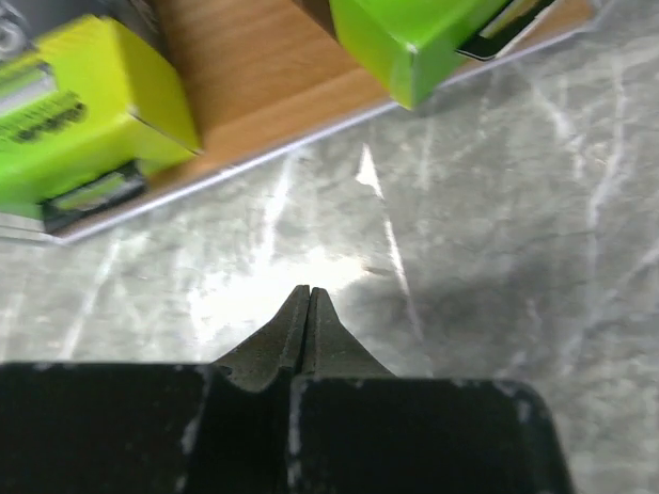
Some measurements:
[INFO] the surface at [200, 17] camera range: 9 inches
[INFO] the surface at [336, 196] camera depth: 8 inches
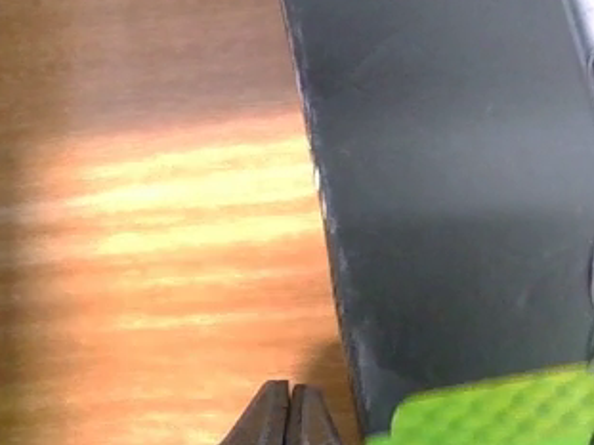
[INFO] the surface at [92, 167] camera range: 7 inches
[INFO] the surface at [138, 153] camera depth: 7 inches
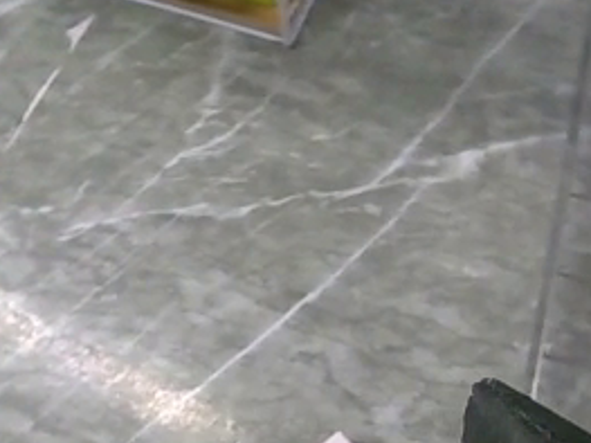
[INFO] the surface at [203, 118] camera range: 19 inches
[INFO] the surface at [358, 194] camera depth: 18 inches
